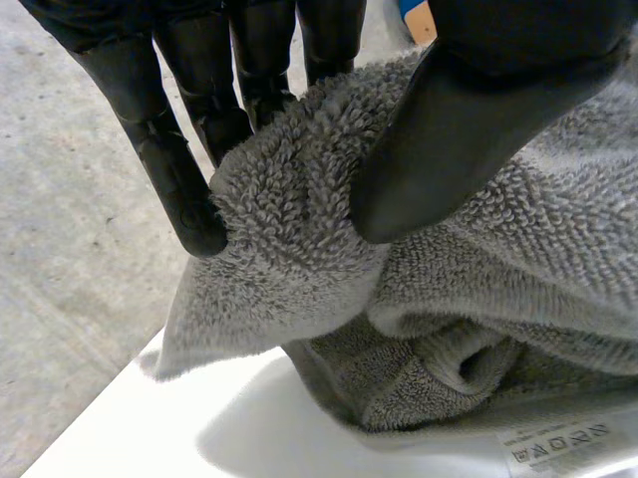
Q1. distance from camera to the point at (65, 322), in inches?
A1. 19.7 in

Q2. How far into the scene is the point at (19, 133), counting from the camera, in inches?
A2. 19.5 in

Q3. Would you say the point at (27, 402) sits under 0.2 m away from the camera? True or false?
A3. false

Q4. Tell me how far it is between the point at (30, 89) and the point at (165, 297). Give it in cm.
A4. 33.2 cm

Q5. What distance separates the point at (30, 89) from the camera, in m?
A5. 0.510 m

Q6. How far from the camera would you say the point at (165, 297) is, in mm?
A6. 594 mm

